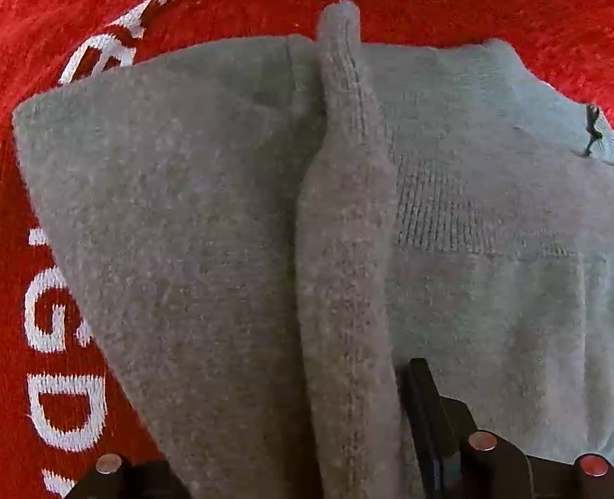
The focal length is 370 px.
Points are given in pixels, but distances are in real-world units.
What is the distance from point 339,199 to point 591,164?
182 mm

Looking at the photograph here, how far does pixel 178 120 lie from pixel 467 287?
0.387ft

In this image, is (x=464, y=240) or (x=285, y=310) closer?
(x=285, y=310)

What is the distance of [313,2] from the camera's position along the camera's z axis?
15.6cm

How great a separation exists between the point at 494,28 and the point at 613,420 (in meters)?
0.225

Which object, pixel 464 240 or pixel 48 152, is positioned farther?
pixel 464 240

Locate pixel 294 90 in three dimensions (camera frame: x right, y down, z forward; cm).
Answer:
(-0.6, -6.0, 13.4)

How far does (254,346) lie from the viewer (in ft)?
0.312

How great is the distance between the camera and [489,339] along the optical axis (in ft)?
0.403

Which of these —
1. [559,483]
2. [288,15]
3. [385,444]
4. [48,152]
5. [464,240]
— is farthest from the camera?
[288,15]

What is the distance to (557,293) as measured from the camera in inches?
5.29

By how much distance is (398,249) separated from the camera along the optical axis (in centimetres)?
12.6

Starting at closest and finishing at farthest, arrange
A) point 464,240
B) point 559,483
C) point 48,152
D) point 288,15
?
1. point 559,483
2. point 48,152
3. point 464,240
4. point 288,15

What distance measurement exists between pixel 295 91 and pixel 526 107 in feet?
0.416

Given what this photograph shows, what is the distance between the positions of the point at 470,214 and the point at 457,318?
41mm

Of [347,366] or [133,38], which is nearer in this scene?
[347,366]

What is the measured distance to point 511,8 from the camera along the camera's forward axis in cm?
15.0

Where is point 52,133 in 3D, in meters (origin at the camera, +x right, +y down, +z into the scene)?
(-0.091, -0.041, 0.106)

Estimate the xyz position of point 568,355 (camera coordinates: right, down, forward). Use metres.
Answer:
(0.112, 0.045, 0.129)

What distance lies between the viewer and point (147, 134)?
4.52 inches

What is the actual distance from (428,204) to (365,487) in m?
0.097

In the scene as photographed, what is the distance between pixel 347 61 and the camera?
126 mm

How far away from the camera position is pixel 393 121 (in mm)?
141
